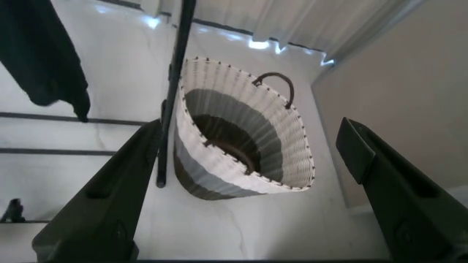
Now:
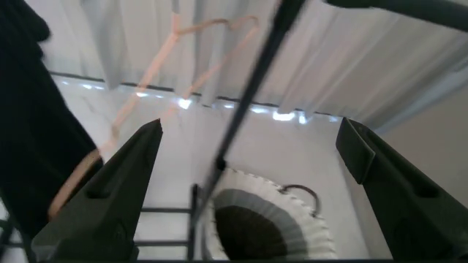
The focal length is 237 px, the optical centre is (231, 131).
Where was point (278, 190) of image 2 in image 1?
[253, 82]
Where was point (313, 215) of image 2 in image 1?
[287, 106]
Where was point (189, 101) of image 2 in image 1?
[158, 21]
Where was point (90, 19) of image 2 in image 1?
out of view
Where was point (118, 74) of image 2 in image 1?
out of view
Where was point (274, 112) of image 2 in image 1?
[249, 40]
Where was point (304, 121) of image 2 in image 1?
[279, 51]
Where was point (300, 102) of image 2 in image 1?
[275, 30]
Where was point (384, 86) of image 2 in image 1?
[358, 13]
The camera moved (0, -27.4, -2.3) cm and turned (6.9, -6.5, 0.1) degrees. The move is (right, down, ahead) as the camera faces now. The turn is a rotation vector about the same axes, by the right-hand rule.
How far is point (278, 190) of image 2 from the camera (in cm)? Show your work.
Same point in image 1: (253, 82)
Lens distortion: small
Corrected for the turn = (253, 82) rotated by (-6.9, 6.5, -0.1) degrees = (280, 111)
Parallax in y = 111 − 190 = -79 px
Pixels from centre = 111 − 131 = -20 px
Depth = (focal length × move down − pixels from centre × move ahead) / parallax = (237 × (-27.4) − (-20) × (-2.3)) / (-79) = (-6493.8 − 46) / (-79) = -6539.8 / (-79) = 82.8 cm
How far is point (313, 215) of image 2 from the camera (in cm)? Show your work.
Same point in image 1: (287, 106)
Lens distortion: small
Corrected for the turn = (287, 106) rotated by (-6.9, 6.5, -0.1) degrees = (316, 134)
Parallax in y = 134 − 215 = -81 px
Pixels from centre = 134 − 131 = 3 px
Depth = (focal length × move down − pixels from centre × move ahead) / parallax = (237 × (-27.4) − 3 × (-2.3)) / (-81) = (-6493.8 − (-6.9)) / (-81) = -6486.9 / (-81) = 80.1 cm
